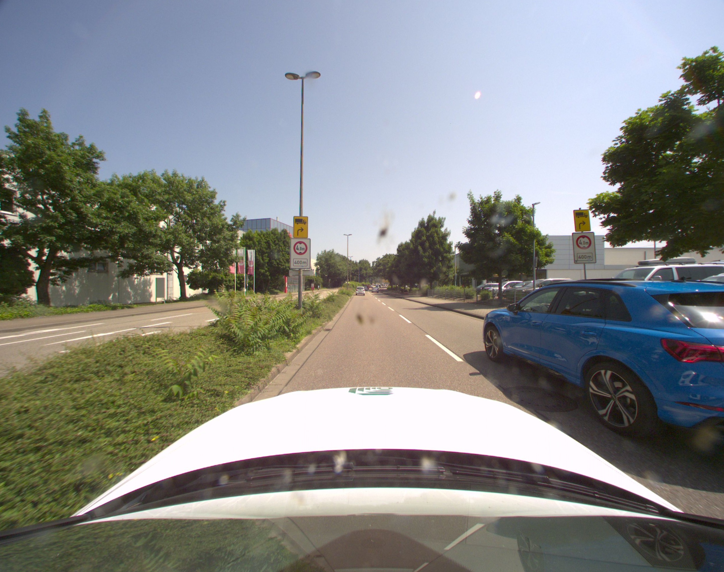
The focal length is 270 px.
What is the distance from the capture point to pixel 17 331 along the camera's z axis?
11230 millimetres

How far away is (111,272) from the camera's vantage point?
103 ft

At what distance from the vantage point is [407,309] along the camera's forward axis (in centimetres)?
1781

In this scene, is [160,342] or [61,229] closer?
[160,342]

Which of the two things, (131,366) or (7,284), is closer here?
(131,366)

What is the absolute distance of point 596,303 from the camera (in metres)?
3.26

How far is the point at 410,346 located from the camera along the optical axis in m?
6.92

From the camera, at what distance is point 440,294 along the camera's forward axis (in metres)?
29.7

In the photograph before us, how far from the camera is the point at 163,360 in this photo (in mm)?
3033

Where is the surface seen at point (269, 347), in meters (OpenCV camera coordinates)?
(-1.79, 1.14, 4.95)

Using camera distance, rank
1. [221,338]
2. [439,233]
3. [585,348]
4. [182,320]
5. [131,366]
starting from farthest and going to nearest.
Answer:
[439,233] > [182,320] > [221,338] > [585,348] > [131,366]

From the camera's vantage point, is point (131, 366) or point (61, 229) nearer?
point (131, 366)

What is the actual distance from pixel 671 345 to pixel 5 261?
93.4ft

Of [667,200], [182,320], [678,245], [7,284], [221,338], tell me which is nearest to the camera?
[221,338]

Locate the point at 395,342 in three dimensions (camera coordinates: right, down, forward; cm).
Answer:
(79, 157, 742)

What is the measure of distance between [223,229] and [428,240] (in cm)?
2566

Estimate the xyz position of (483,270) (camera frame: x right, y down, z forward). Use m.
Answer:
(8.06, -0.97, 18.78)

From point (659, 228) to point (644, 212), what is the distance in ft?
5.67

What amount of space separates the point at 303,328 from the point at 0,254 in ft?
73.4

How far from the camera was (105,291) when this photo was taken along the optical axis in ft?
100

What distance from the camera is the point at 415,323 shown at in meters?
11.1

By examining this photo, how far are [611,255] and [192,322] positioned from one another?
53.6m

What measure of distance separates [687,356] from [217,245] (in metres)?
32.3
